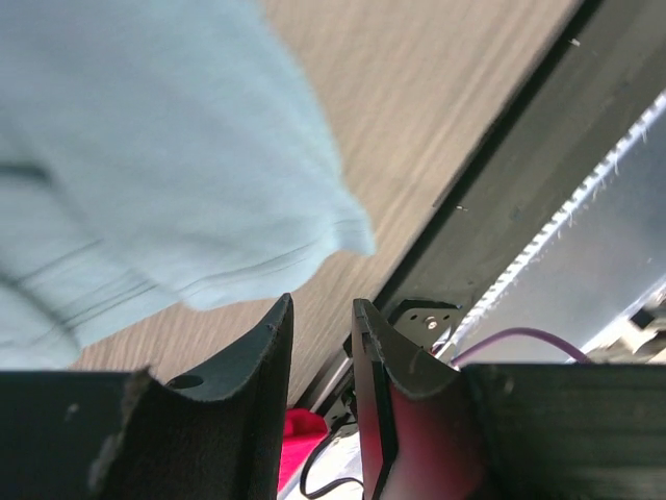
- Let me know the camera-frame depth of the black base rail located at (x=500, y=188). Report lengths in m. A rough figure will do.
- 0.27 metres.
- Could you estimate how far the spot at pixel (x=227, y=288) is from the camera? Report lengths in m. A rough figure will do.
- 0.23 metres.
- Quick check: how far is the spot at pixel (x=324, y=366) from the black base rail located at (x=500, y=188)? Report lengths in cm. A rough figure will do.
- 19 centimetres.
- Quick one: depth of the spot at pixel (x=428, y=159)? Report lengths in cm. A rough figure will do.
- 23 centimetres.
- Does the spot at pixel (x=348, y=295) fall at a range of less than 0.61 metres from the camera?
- Yes.
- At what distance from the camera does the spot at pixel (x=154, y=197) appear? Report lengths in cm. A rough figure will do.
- 17 centimetres.
